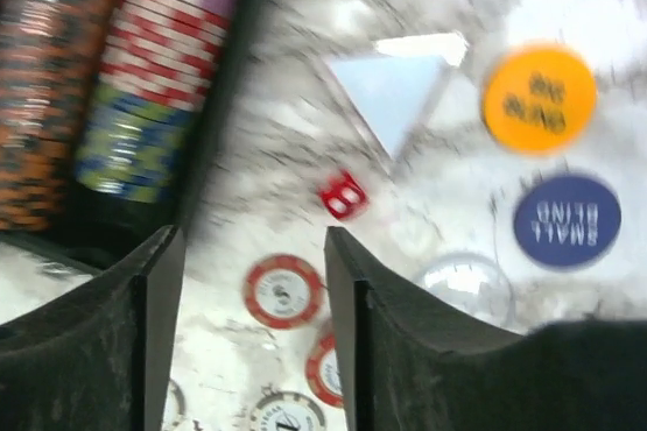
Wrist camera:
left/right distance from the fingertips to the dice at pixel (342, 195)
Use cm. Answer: 3.7 to the right
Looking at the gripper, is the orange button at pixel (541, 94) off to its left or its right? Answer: right
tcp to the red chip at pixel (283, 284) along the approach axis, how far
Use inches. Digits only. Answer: 1.5
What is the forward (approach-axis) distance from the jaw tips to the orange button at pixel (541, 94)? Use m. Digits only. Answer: 0.090
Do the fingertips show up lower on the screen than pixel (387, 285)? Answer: no
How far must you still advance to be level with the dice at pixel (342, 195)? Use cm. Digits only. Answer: 6.3
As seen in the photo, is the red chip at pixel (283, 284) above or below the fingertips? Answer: below
